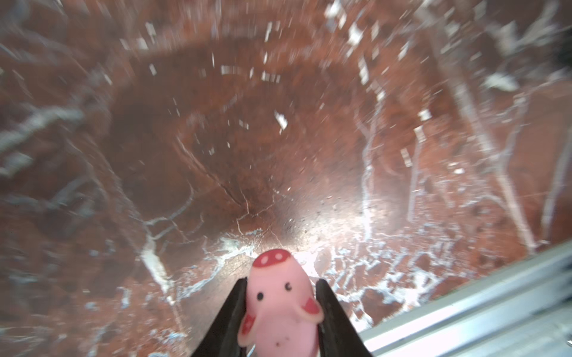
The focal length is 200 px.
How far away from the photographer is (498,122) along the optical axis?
0.568 ft

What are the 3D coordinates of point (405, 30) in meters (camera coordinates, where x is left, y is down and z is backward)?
(-0.096, -0.109, -0.159)

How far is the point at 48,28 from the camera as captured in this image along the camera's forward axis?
0.135 meters

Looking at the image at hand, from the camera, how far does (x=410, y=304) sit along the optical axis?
17.7 cm

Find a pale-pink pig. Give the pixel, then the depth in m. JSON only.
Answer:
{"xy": [280, 305], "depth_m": 0.076}

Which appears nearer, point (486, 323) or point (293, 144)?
point (293, 144)

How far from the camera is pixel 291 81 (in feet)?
0.504

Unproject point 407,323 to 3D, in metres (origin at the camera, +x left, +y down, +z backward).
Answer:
(-0.109, 0.121, -0.178)

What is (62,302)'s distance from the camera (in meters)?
0.148

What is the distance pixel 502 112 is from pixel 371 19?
0.448 feet

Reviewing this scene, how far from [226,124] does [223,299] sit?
129mm

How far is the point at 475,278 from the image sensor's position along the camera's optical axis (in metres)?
0.182

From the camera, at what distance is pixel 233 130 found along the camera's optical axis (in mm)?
152

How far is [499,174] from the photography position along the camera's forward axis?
177mm

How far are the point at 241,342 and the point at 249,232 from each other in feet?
0.279

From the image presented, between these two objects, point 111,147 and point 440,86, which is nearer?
point 111,147

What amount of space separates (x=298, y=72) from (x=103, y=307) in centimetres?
22.2

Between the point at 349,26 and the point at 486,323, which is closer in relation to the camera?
the point at 349,26
